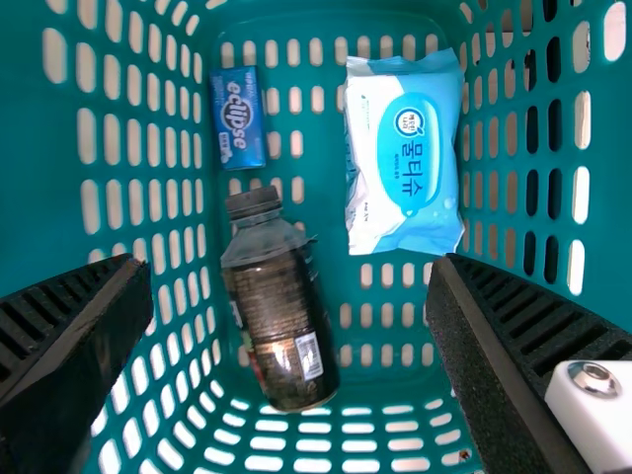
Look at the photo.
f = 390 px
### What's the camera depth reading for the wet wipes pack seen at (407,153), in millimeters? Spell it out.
two hundred sixty-five millimetres

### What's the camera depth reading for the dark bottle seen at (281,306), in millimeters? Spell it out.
two hundred sixty-nine millimetres

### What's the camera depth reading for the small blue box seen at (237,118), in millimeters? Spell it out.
two hundred ninety-eight millimetres

